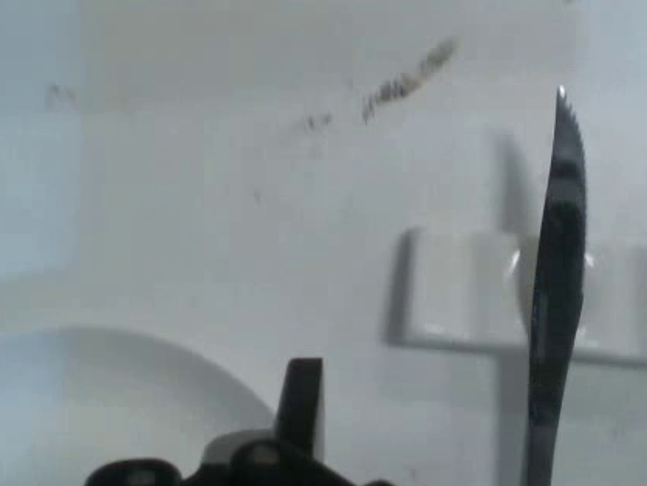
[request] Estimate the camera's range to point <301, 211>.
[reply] approx. 35.3 centimetres
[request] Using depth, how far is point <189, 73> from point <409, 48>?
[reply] approx. 8.5 centimetres
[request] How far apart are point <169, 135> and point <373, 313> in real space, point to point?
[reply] approx. 10.2 centimetres
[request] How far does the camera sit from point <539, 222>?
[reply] approx. 35.4 centimetres
